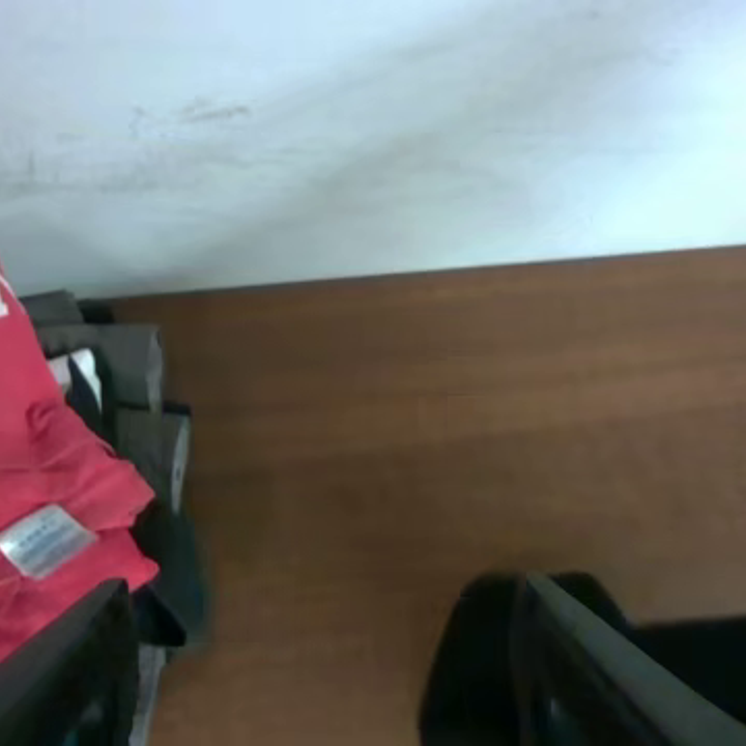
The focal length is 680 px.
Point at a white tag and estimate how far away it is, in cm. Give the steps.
Pixel: (44, 539)
Opposite edges: (29, 517), (62, 562)
Size in pixels = √((62 − 29)² + (562 − 517)²) = 56 px
Physical size ≈ 2.7 cm
Distance from the camera = focal length × physical size ÷ size in pixels = 680 × 2.7 ÷ 56 = 32.8 cm
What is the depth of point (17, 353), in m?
0.369
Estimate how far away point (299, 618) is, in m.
0.418
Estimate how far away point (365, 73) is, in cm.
37.6
